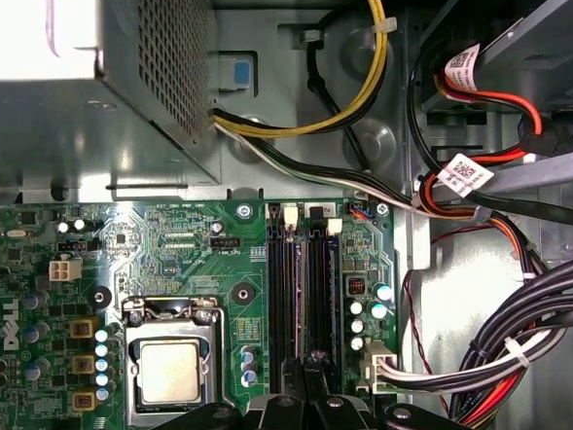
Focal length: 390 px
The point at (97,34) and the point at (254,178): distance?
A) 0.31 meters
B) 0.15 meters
B) 0.15 meters
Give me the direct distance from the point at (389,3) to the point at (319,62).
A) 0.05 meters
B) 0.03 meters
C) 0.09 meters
A) 0.05 meters
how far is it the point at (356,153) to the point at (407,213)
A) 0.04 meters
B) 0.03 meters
A) 0.04 meters
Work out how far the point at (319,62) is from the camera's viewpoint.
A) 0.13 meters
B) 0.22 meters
B) 0.22 meters
